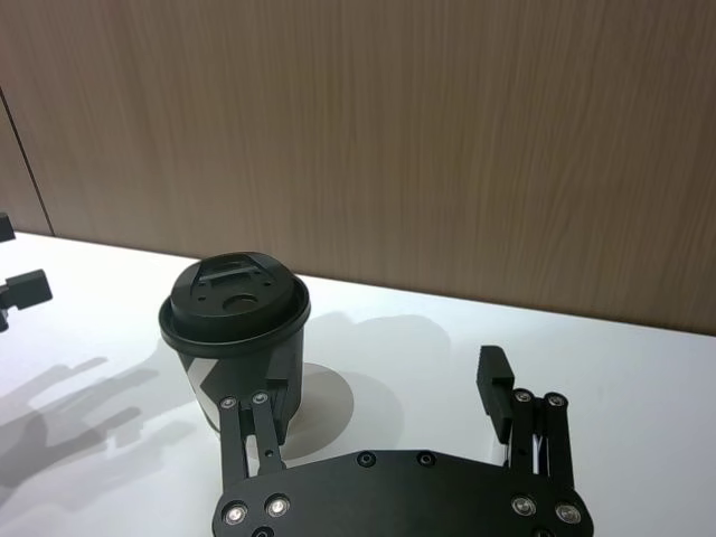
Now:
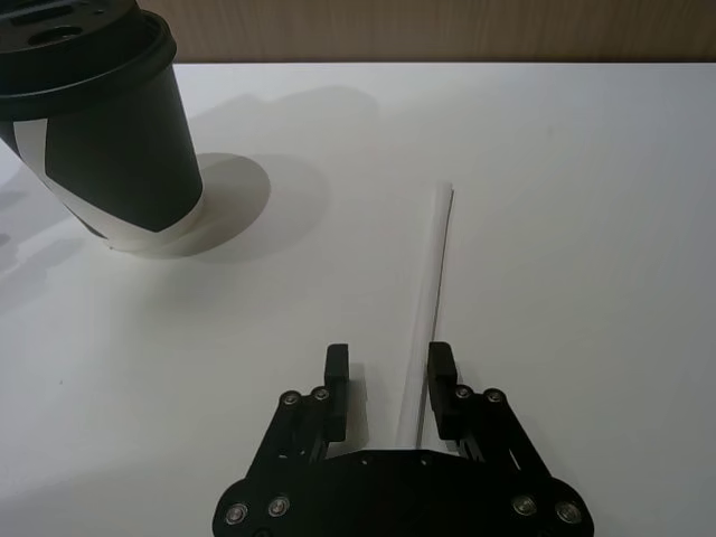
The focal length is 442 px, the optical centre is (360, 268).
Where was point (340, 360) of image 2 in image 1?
out of view
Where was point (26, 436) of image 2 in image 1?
out of view
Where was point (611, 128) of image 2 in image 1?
[660, 396]
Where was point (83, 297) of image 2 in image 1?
[189, 484]
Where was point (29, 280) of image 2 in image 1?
[149, 457]
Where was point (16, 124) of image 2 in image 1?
[196, 359]
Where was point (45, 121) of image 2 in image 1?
[216, 360]
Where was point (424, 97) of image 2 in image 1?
[490, 339]
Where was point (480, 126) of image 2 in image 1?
[538, 376]
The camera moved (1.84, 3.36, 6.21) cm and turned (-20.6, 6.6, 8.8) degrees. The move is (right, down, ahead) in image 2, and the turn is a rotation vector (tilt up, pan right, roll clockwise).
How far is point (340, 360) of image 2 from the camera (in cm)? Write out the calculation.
Same point in image 1: out of view, so can't triangulate
Depth ≈ 16.8 cm
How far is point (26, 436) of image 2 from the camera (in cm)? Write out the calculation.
Same point in image 1: out of view, so can't triangulate
Depth ≈ 17.4 cm
